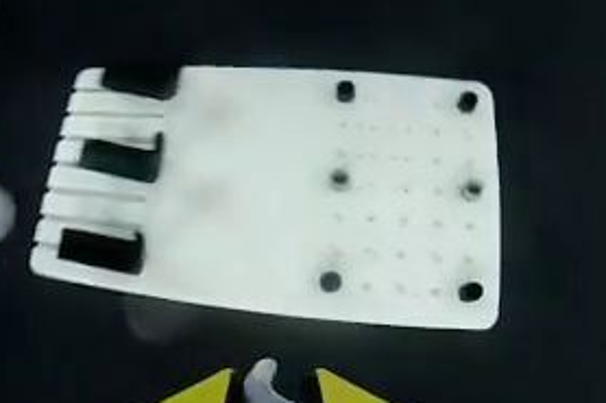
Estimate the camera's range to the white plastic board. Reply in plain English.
Judging by eye, the white plastic board is 271 millimetres from the camera.
